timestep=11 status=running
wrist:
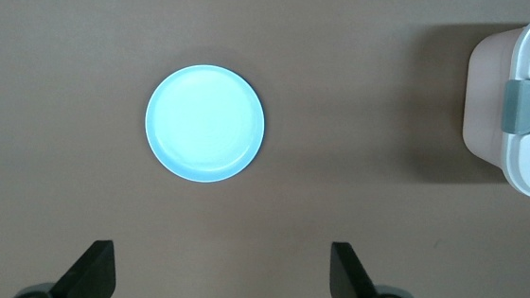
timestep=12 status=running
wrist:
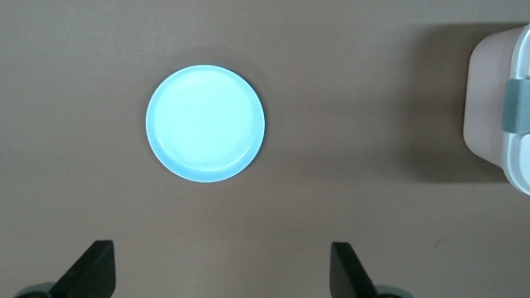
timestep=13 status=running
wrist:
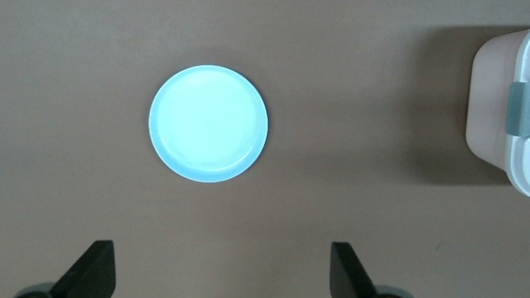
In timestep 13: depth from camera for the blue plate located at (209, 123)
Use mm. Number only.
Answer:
591
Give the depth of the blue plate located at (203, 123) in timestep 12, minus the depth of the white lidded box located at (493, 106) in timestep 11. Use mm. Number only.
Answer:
102
